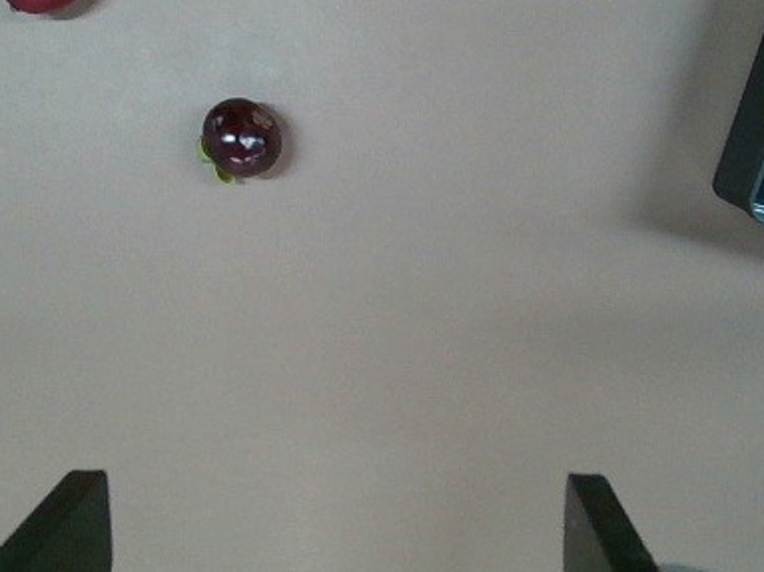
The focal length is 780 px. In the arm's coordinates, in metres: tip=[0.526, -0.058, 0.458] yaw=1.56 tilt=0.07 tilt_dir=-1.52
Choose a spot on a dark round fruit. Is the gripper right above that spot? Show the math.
Dark round fruit: at (240, 128)
Spot straight below the gripper: (414, 245)
Gap right in the image ~ -0.125 m
Gap up in the image ~ 0.096 m
Image right, in the arm's axes = (cos(yaw), sin(yaw)) = (cos(1.56), sin(1.56)) = (0.011, 1.000)
Image up, in the arm's axes = (-sin(yaw), cos(yaw)) = (-1.000, 0.011)
Move = gap right * image right + gap up * image up = -0.125 * (0.011, 1.000) + 0.096 * (-1.000, 0.011) = (-0.097, -0.124) m
Goal = tip + move = (0.526, -0.058) + (-0.097, -0.124) = (0.429, -0.182) m
Length of the move = sqrt((-0.097)**2 + (-0.124)**2) = 0.157 m
Lined up (within 0.02 m)? 0.157 >= 0.02, so no
